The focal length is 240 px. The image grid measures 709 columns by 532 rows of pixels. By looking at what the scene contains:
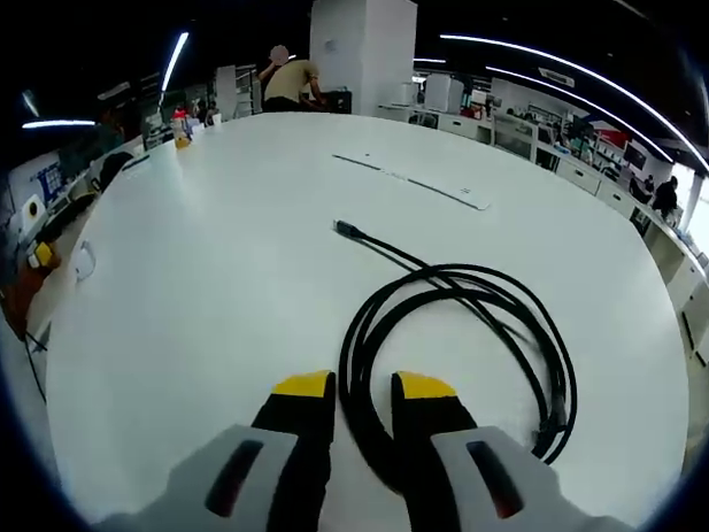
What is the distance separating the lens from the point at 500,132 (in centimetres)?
145.2

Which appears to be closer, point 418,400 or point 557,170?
point 418,400

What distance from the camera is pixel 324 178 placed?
348 mm

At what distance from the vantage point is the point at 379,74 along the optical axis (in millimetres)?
2312

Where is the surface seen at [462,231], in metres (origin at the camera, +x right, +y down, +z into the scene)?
(0.119, -0.038, 0.248)

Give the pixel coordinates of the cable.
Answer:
[464,333]

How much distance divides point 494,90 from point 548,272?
288.15 inches

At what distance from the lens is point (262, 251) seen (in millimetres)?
213

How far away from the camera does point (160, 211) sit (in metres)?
0.29

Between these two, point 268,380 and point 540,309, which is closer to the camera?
point 268,380

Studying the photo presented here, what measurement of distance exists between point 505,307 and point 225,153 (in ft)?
2.21

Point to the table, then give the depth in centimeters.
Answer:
[212, 287], 17.6 centimeters

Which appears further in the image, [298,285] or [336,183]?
[336,183]

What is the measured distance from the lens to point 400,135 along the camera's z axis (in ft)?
2.19

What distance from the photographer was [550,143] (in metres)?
1.72

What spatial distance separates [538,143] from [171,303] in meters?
2.35

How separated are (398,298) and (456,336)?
0.05 metres

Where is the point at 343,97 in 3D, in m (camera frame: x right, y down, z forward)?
(-0.153, -2.021, 2.398)

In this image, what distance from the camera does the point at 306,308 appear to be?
0.17 metres
